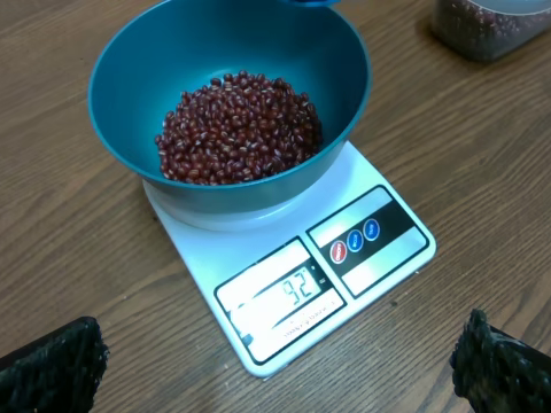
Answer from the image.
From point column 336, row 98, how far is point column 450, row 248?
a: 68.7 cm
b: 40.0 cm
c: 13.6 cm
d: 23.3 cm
c
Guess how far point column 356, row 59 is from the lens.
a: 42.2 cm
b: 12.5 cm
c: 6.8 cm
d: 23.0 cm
d
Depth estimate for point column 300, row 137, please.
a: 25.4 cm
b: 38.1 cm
a
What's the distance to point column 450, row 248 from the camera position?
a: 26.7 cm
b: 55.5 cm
a
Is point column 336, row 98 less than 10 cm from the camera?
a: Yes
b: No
b
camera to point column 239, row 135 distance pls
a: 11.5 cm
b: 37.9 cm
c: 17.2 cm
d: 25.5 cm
d
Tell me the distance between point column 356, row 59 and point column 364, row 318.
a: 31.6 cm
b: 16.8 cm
b
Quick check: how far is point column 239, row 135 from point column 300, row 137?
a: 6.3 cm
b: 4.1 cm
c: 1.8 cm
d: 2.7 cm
b
